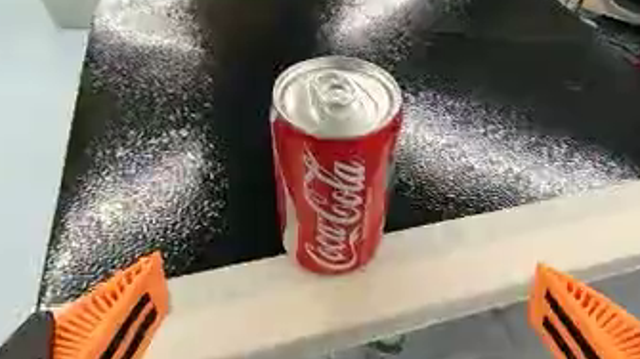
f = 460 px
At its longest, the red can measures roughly 4.4 inches.
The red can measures 2.0 inches across.
